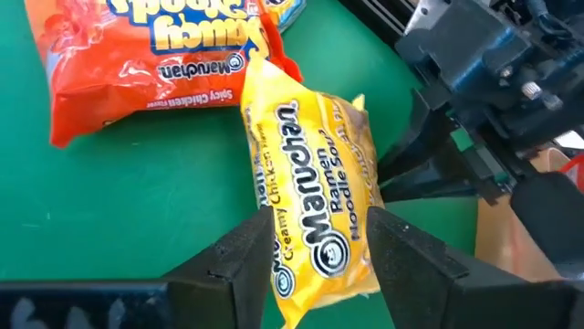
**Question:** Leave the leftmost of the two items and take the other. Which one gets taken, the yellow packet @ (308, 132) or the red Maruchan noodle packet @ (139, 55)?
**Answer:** the yellow packet

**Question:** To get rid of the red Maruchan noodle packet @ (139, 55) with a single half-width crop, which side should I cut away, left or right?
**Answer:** left

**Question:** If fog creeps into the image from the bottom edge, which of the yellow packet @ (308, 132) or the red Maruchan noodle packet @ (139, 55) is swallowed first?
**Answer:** the yellow packet

